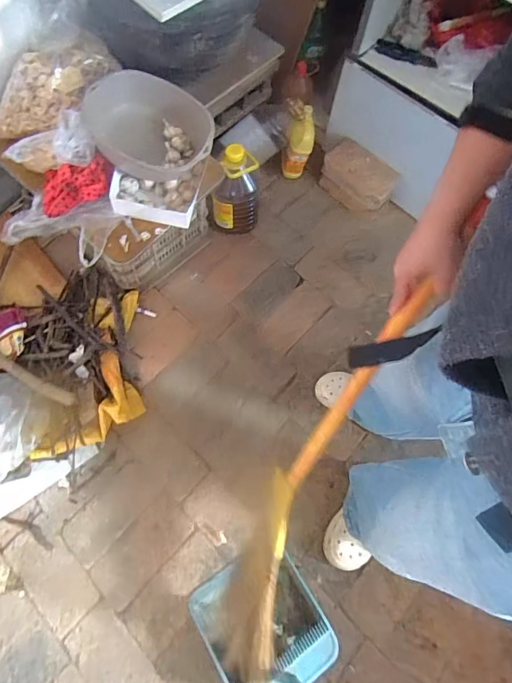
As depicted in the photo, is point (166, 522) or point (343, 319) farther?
point (343, 319)

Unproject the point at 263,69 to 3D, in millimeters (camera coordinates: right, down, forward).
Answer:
(20, -795, 1126)

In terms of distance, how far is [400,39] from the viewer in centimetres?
110.0

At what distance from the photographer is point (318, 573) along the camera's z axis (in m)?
1.057

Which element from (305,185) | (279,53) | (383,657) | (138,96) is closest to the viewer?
(138,96)

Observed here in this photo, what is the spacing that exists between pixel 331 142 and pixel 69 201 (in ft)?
2.975

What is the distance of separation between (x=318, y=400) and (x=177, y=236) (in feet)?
2.031

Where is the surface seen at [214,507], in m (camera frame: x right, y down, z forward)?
(-0.107, 0.385, 1.089)

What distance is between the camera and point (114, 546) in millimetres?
1041

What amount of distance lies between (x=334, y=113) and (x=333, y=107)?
0.062 ft

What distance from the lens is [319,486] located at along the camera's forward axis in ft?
3.694

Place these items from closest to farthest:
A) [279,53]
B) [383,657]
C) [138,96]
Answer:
[138,96] < [383,657] < [279,53]

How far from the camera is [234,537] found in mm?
1064

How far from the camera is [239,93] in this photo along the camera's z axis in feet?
3.666

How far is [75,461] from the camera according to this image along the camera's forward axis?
109.3 cm

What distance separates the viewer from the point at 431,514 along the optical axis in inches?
25.32

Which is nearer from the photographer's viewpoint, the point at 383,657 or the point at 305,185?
the point at 383,657

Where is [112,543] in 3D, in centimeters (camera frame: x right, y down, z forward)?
(-33.7, 45.2, 104.3)

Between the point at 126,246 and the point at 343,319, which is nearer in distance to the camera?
the point at 126,246

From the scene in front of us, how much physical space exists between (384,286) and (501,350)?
1115 millimetres

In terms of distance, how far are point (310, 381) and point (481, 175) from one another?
84.6 cm

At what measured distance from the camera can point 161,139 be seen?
100.6cm

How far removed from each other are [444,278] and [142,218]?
74.0cm
